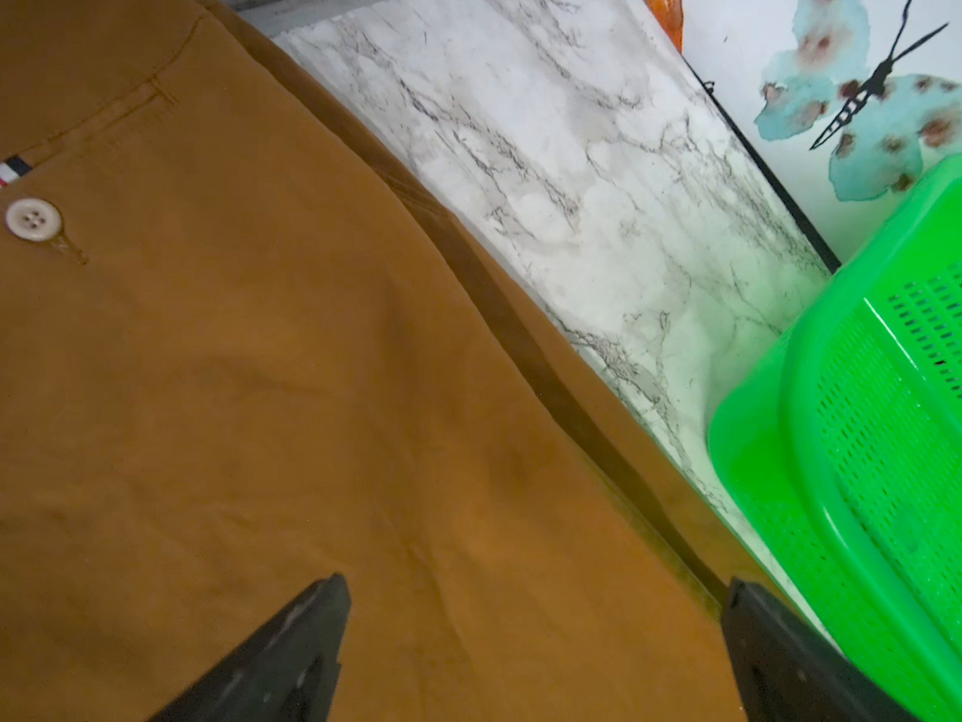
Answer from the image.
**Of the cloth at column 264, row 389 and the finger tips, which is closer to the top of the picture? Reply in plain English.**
The cloth at column 264, row 389 is nearer the top of the picture than the finger tips.

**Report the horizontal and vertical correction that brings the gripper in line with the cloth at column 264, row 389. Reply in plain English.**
For a straight-on approach to the cloth at column 264, row 389, shift the end effector 0.102 metres to the left and 0.011 metres up.

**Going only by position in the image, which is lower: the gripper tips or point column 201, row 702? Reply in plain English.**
In the image, point column 201, row 702 appears lower than the gripper tips.

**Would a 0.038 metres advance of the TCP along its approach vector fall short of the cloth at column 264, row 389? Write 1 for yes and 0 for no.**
1

